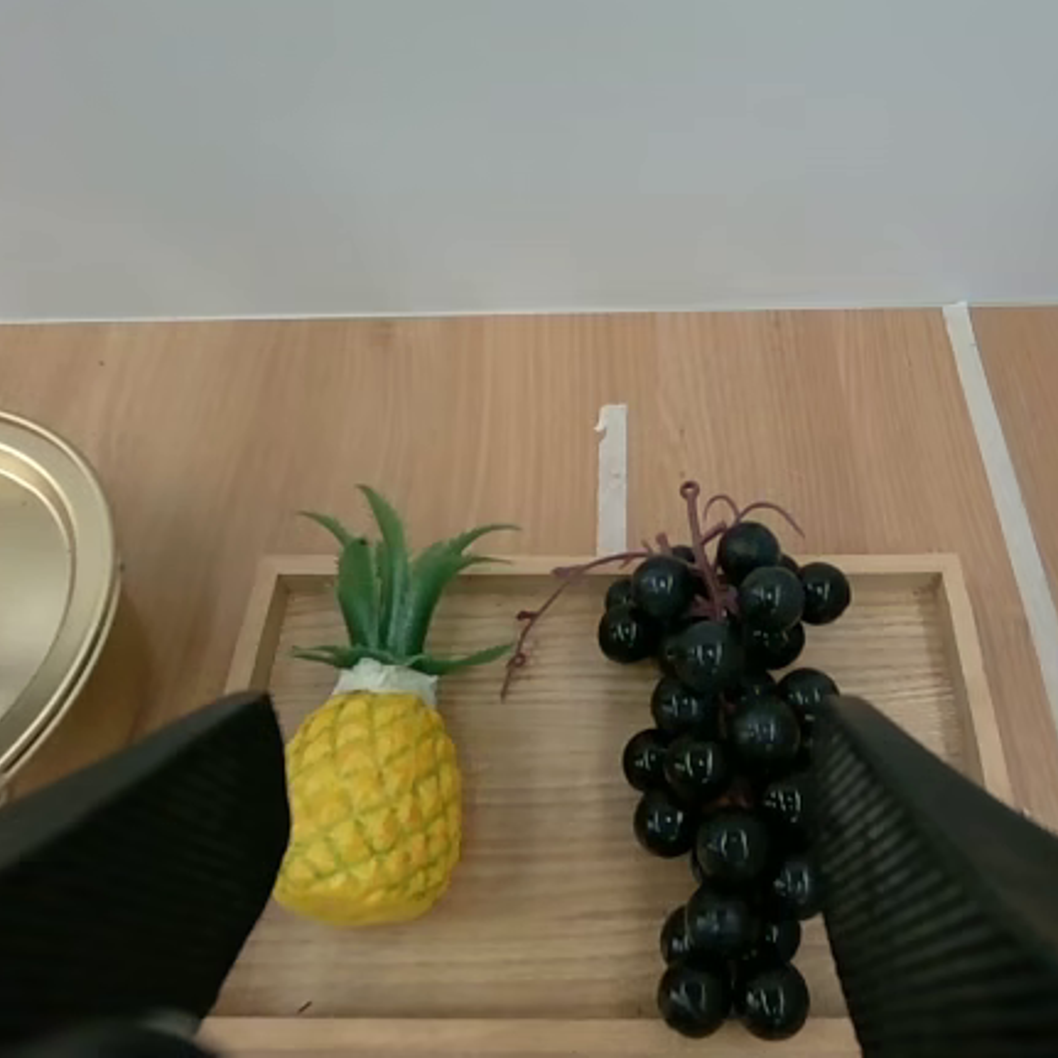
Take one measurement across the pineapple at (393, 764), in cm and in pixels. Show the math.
Physical span ≈ 10.6 cm
Edges: (380, 920), (411, 561)
Apparent span = √((411 - 380)² + (920 - 561)²) = 360 px
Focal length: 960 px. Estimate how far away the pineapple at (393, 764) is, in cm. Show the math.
Distance from the camera = focal length × physical span / apparent span = 960 × 10.6 / 360 = 28.3 cm
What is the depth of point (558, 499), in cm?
39.9
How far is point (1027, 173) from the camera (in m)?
0.399
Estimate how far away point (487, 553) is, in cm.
38.4
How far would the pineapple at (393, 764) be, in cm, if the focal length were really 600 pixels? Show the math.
Distance from the camera = focal length × physical span / apparent span = 600 × 10.6 / 360 = 17.7 cm
